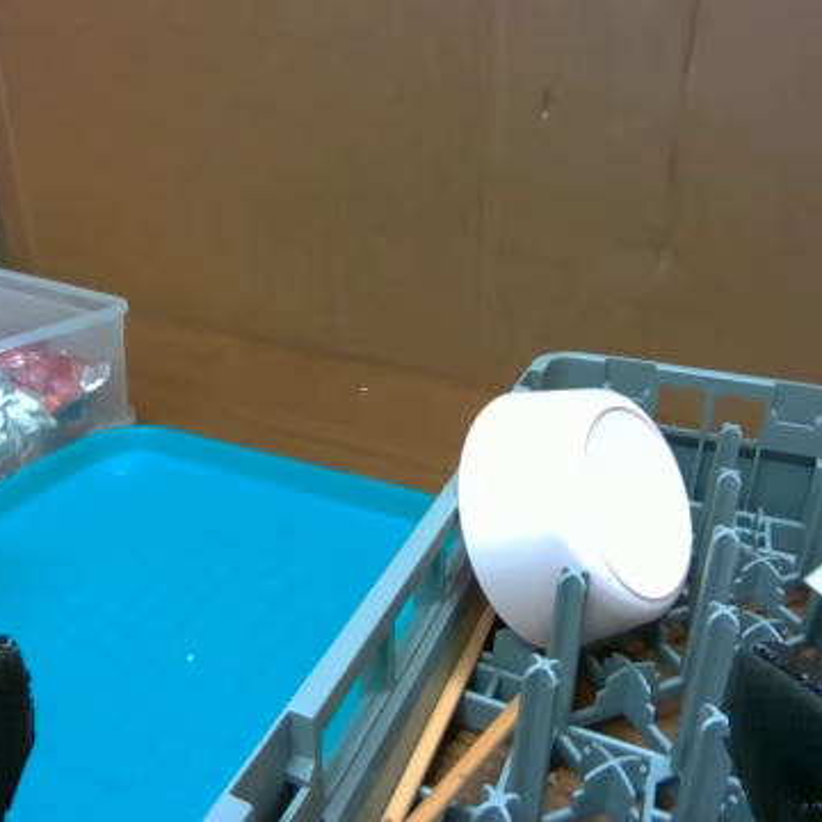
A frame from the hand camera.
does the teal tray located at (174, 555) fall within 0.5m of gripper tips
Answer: yes
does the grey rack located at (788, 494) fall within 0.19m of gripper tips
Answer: no
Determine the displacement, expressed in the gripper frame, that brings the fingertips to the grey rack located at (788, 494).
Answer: 0.242m to the right, 0.158m down, 0.308m forward
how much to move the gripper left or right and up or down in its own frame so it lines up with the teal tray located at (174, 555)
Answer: 0.122m to the left, 0.189m down
